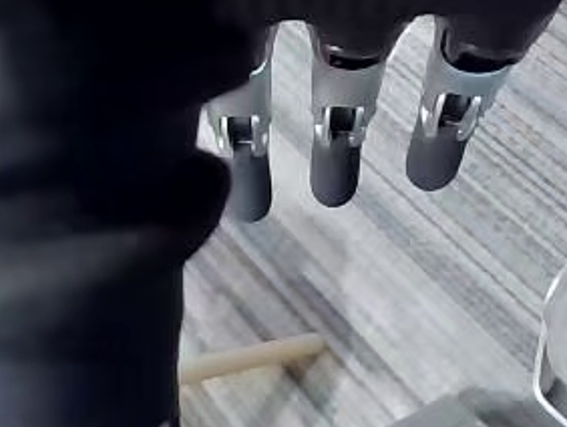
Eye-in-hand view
Need depth of the spot at (111, 262) from the camera. Report lengths in cm. Tell me briefly.
Answer:
About 5.3 cm.
How far away from the viewer does the spot at (461, 351) sit (cm)? Tell me briefly.
Answer:
Maybe 56.2 cm.
Is the spot at (477, 7) or the spot at (461, 77) the nearer one? Answer in a sentence.
Answer:
The spot at (477, 7) is nearer.
How far does the spot at (553, 256) lie from the point of view of this shot (cm)? Tell me briefly.
Answer:
Looks like 50.9 cm.
